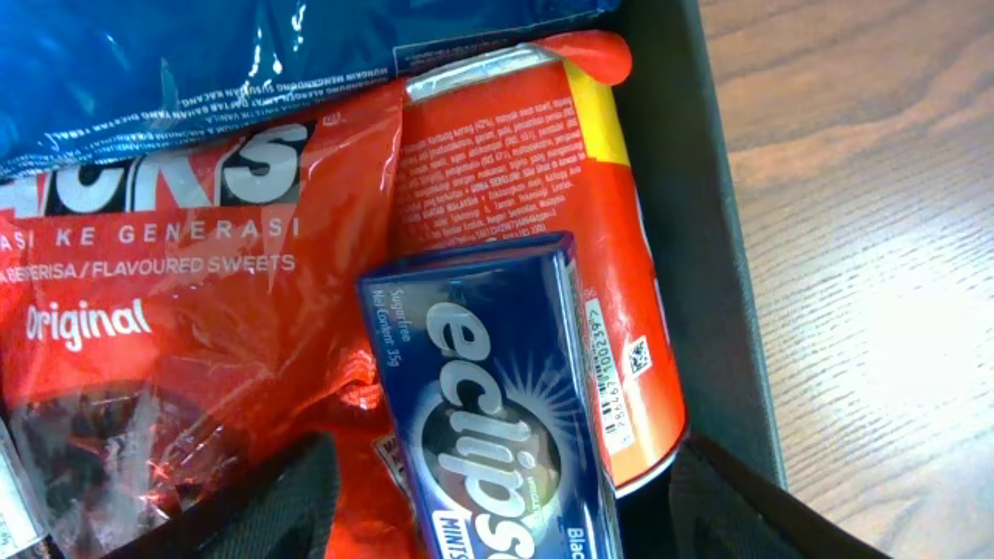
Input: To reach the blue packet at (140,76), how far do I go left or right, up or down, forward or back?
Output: Left by 58mm; up by 66mm; forward by 17mm
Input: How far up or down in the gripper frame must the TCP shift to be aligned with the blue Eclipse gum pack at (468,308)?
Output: Up by 32mm
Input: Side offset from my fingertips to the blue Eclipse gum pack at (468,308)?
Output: Left by 4mm
